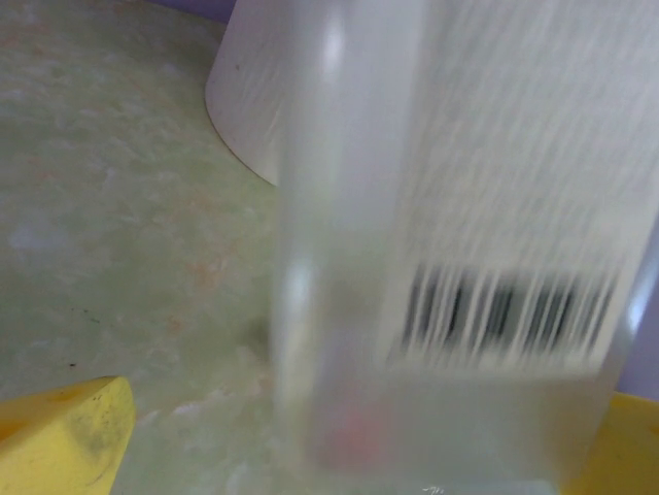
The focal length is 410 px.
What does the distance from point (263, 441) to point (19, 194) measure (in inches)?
9.25

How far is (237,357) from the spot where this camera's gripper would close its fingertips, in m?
0.22

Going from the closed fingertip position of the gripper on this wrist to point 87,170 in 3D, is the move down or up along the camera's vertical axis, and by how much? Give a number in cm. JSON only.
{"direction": "up", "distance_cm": 8.8}

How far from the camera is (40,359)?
0.23 metres

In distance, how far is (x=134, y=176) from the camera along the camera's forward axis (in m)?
0.33

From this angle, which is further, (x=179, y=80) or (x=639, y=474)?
(x=179, y=80)

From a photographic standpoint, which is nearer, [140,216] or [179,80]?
[140,216]

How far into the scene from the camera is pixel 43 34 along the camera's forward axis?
355 millimetres

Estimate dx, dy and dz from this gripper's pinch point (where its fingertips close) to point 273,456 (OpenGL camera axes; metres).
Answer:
(-0.039, -0.113, -0.179)

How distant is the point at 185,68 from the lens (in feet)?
1.46

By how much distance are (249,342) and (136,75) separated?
11.23 inches

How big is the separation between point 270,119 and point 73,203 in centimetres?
17.6

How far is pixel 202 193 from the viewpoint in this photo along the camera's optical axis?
0.36 m

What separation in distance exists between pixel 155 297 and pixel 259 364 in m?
0.09

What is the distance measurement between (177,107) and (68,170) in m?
0.14

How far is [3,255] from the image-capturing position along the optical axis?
24.6 cm

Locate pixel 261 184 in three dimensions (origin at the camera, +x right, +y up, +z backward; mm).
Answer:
(-70, 64, -413)

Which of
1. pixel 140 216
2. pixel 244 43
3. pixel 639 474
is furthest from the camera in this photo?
pixel 244 43

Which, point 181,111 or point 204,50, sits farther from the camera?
point 204,50

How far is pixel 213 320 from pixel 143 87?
9.71 inches

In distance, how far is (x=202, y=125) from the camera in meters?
0.41

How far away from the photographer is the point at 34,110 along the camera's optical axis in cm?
30.9

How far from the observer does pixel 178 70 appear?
434 millimetres

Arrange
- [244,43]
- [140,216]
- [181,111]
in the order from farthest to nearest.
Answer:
1. [181,111]
2. [244,43]
3. [140,216]

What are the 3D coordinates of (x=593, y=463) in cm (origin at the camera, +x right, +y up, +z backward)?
(5.1, -4.2, -7.8)

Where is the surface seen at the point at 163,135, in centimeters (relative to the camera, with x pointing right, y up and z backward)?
(-15.4, 10.3, -37.3)

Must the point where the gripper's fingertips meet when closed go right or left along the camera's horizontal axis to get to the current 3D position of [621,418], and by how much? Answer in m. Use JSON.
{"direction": "right", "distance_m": 0.052}
